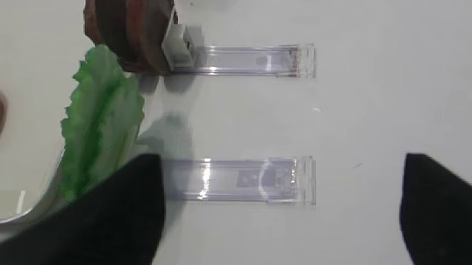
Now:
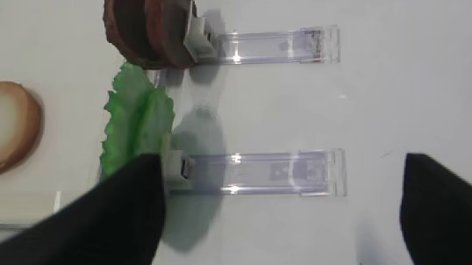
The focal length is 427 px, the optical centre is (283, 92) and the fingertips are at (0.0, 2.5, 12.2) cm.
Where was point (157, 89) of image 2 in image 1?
[128, 80]
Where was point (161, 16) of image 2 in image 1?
[143, 11]
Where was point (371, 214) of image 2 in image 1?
[341, 224]
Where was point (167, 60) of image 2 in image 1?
[142, 59]
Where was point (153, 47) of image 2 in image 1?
[131, 43]
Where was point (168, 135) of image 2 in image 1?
[135, 130]
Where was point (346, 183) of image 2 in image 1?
[315, 192]
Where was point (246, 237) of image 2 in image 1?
[207, 244]
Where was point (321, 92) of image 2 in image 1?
[295, 104]
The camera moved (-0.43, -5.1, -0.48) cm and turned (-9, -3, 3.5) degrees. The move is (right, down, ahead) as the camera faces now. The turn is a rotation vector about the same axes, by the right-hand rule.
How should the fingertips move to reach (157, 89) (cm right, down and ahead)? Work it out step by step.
In image 1: (128, 80)
Lens distortion: small
Corrected for the turn = (128, 80) rotated by (9, 3, -3.5) degrees = (148, 22)
Parallax in y = 22 − 89 = -67 px
Pixels from centre = 22 − 92 = -70 px
Depth = (focal length × move down − pixels from centre × move ahead) ÷ parallax = (427 × (-5.1) − (-70) × (-0.48)) ÷ (-67) = (-2177.7 − 33.6) ÷ (-67) = -2211.3 ÷ (-67) = 33.0 cm
Right of the camera = (x − centre x) × depth ÷ focal length = (157 − 283) × 33.0 ÷ 427 = -9.7 cm
Down from the camera = (y − centre y) × depth ÷ focal length = (89 − 92) × 33.0 ÷ 427 = -0.2 cm
From the fingertips = (right, down, depth) − fingertips = (-9.7, -0.2, 33.0) − (0.0, 2.5, 12.2) = (-9.7, -2.7, 20.8) cm
Between the fingers? no
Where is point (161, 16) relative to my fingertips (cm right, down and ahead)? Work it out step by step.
In image 1: (143, 11)
Lens distortion: small
Corrected for the turn = (143, 11) rotated by (9, 3, -3.5) degrees = (155, -51)
Parallax in y = -51 − 16 = -67 px
Pixels from centre = -51 − 92 = -143 px
Depth = (focal length × move down − pixels from centre × move ahead) ÷ parallax = (427 × (-5.1) − (-143) × (-0.48)) ÷ (-67) = (-2177.7 − 68.64) ÷ (-67) = -2246.34 ÷ (-67) = 33.5 cm
Right of the camera = (x − centre x) × depth ÷ focal length = (161 − 283) × 33.5 ÷ 427 = -9.6 cm
Down from the camera = (y − centre y) × depth ÷ focal length = (16 − 92) × 33.5 ÷ 427 = -6.0 cm
From the fingertips = (right, down, depth) − fingertips = (-9.6, -6.0, 33.5) − (0.0, 2.5, 12.2) = (-9.6, -8.5, 21.3) cm
Between the fingers? no
